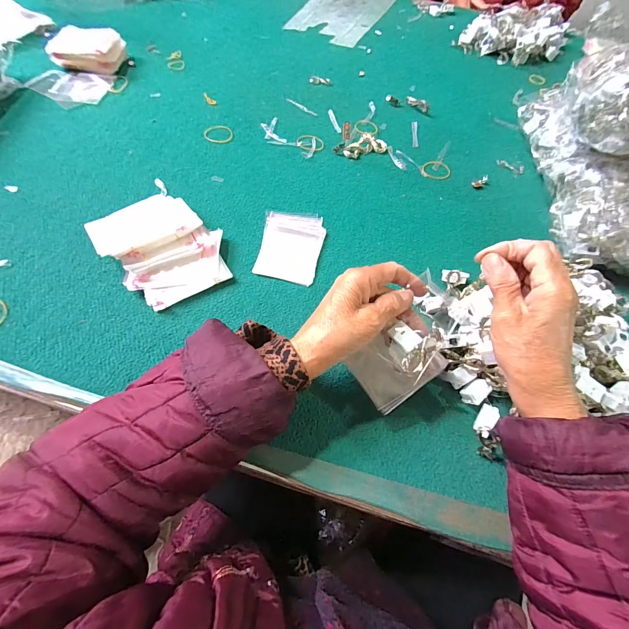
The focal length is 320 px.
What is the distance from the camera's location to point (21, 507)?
201 millimetres

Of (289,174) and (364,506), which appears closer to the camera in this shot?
(364,506)

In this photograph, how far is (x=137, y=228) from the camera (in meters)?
0.373

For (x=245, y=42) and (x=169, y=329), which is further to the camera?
(x=245, y=42)

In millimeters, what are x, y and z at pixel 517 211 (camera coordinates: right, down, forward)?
(299, -152, 467)

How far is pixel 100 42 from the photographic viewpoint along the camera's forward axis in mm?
551

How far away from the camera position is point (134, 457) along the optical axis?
0.229 m

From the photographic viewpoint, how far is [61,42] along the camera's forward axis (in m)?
0.544

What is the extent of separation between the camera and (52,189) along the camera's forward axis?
17.15 inches

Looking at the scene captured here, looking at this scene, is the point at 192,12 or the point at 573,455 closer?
the point at 573,455

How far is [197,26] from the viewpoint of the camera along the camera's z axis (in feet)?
2.251

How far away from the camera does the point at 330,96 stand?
588 mm

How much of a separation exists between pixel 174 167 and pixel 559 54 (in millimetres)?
866

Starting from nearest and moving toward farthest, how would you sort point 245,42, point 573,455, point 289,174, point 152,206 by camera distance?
point 573,455
point 152,206
point 289,174
point 245,42

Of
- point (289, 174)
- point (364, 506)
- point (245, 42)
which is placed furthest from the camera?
point (245, 42)

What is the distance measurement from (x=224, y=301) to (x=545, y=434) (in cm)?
32.0

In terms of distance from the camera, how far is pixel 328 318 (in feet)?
0.842

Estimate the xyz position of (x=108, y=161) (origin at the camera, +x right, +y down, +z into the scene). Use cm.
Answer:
(-30.2, -22.5, 46.6)

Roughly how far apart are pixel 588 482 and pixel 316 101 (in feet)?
2.114

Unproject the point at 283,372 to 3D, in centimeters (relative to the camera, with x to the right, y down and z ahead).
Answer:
(-2.4, 4.5, 24.7)

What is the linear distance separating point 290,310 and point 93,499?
0.235 meters

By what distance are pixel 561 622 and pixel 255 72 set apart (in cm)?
83.6

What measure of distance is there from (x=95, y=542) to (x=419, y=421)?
0.273 metres
